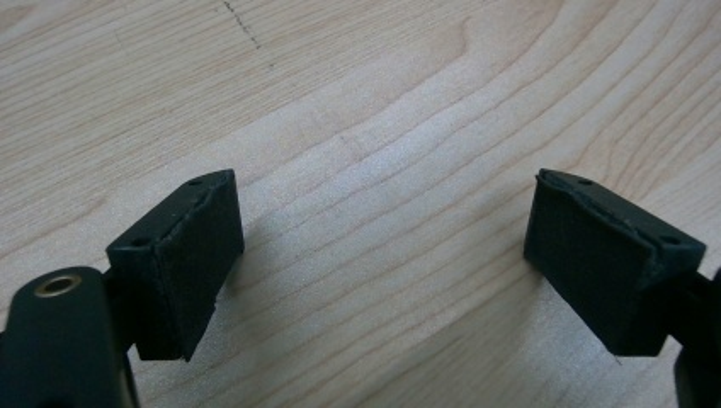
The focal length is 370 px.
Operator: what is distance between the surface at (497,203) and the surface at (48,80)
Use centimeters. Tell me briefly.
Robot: Best guess: 15.6 cm.
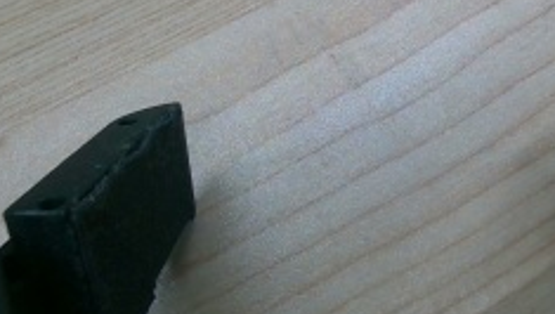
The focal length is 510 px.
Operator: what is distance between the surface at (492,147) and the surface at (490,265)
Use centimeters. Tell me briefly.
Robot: Best guess: 2.6 cm.
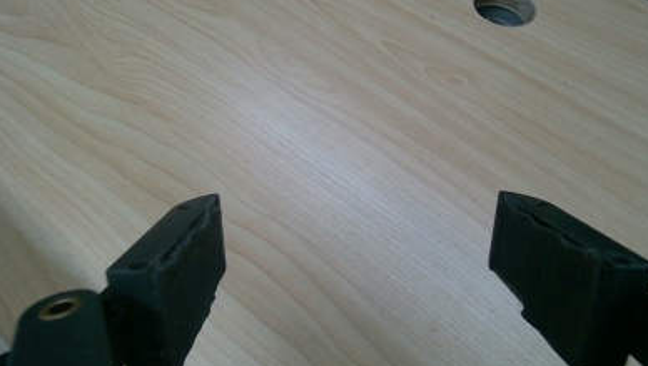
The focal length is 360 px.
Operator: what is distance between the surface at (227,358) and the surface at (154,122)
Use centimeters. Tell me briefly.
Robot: Best guess: 15.2 cm.
